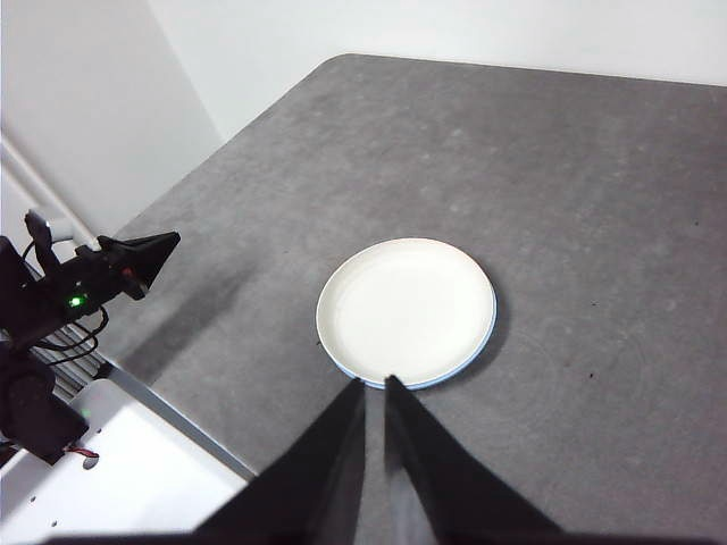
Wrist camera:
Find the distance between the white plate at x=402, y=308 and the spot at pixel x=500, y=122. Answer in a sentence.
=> The white plate at x=402, y=308 and the spot at pixel x=500, y=122 are 0.382 m apart.
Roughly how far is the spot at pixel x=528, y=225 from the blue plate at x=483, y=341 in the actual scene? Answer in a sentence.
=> Taking depth into account, the spot at pixel x=528, y=225 and the blue plate at x=483, y=341 are 0.191 m apart.
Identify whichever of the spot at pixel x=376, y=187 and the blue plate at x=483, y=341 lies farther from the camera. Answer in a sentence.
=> Depth comparison of the spot at pixel x=376, y=187 and the blue plate at x=483, y=341: the farther is the spot at pixel x=376, y=187.
